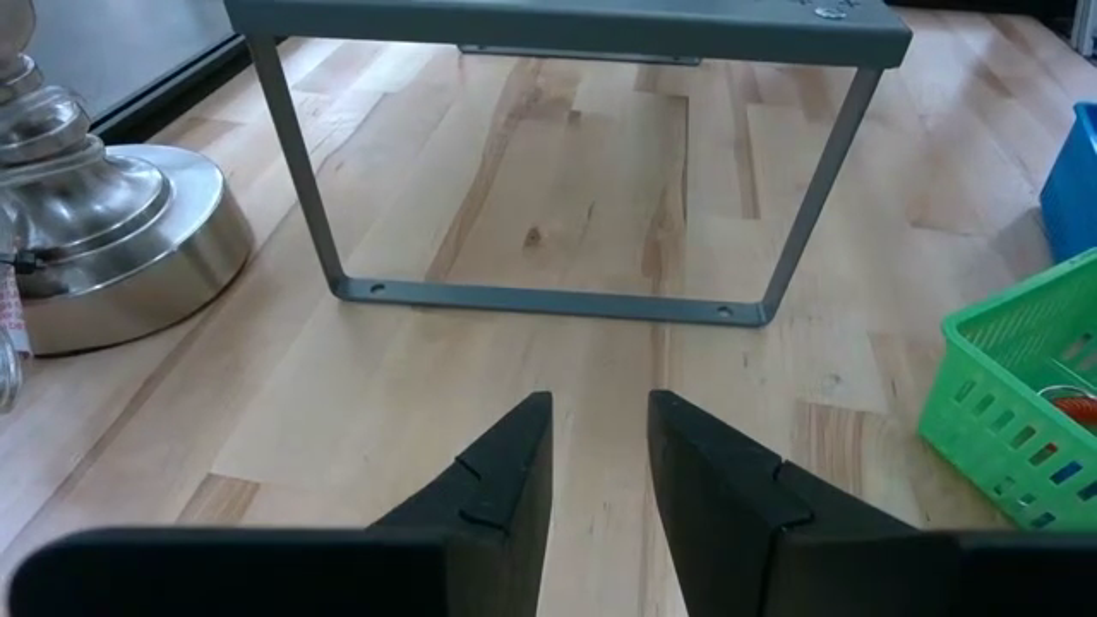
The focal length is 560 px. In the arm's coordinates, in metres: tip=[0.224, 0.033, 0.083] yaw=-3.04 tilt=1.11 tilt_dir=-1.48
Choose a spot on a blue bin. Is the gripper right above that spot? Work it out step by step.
Blue bin: at (1068, 197)
Going straight down, the gripper lands at: (579, 586)
Gap right in the picture ≈ 0.274 m
Gap up in the picture ≈ 0.193 m
Picture right, in the arm's axes = (cos(yaw), sin(yaw)) = (cos(-3.04), sin(-3.04)) = (-0.995, -0.101)
Picture up, in the arm's axes = (-sin(yaw), cos(yaw)) = (0.101, -0.995)
Move = gap right × picture right + gap up × picture up = 0.274 × (-0.995, -0.101) + 0.193 × (0.101, -0.995) = (-0.253, -0.220) m
Goal = tip + move = (0.224, 0.033) + (-0.253, -0.220) = (-0.029, -0.187) m
Length of the move = √((-0.253)² + (-0.220)²) = 0.335 m
Lined up (within 0.02 m)? 0.335 ≥ 0.02, so no
